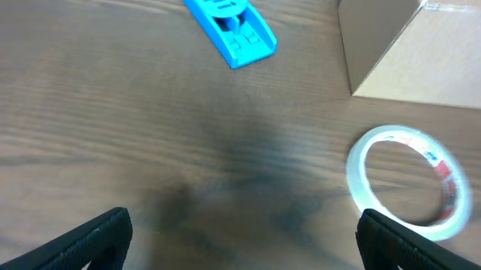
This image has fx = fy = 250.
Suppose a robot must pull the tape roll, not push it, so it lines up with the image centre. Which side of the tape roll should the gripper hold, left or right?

left

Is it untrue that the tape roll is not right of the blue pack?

yes

